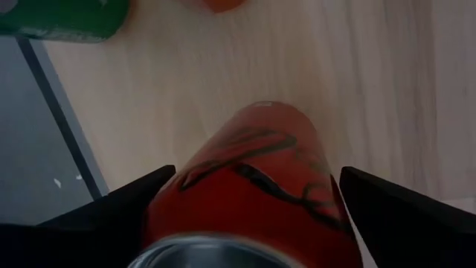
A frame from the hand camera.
* **sideways alignment to the lime-green can (cm; use signs: + is right):** -9.7
* **the lime-green can approach depth from fingertips (cm):** 4.1
* **vertical TCP jog to the lime-green can in wrist frame (cm; positive means up):** 6.9
